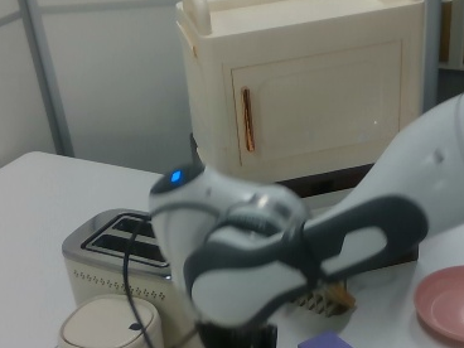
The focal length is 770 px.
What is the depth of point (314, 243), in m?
0.687
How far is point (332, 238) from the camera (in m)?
0.680
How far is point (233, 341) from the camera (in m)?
0.920
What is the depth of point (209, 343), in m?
0.929
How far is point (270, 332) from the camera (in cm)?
99.7
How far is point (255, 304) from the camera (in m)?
0.736
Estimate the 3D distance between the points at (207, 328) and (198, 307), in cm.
15.9
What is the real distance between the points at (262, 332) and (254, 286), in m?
0.283
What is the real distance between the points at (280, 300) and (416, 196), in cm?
16.7
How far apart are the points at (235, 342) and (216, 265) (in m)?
0.213
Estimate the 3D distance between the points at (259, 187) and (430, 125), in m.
0.216
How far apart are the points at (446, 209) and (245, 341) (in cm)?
35.0
